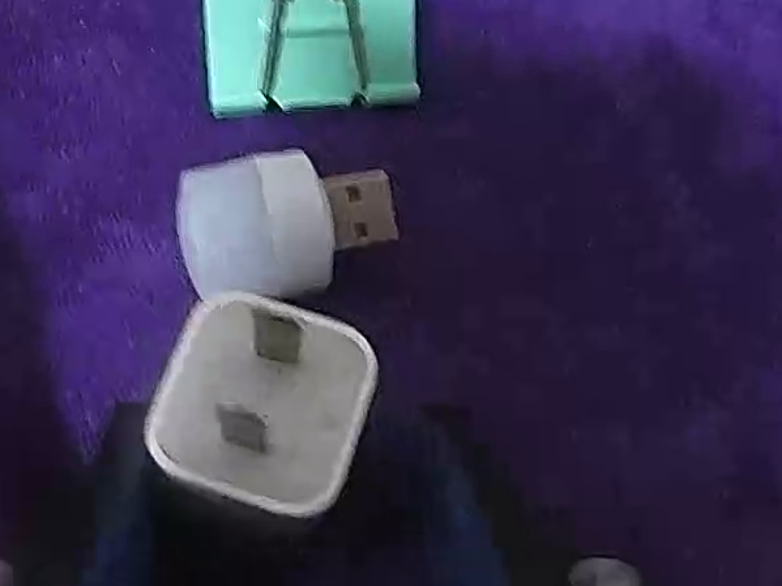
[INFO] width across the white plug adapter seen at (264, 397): 1.1 inches
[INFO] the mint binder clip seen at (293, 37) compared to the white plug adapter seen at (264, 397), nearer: the white plug adapter
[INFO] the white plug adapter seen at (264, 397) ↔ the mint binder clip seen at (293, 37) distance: 3.0 inches
